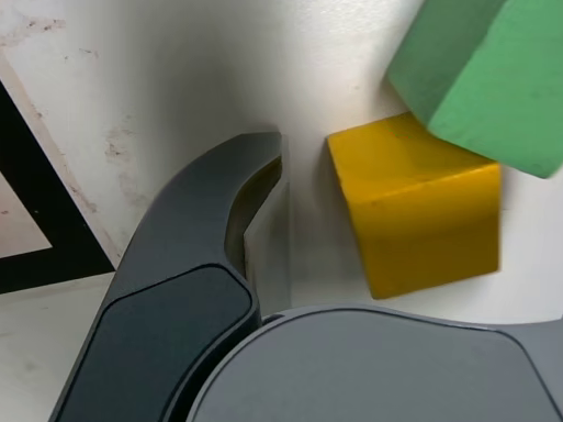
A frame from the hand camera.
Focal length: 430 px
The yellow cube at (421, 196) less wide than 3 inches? Yes.
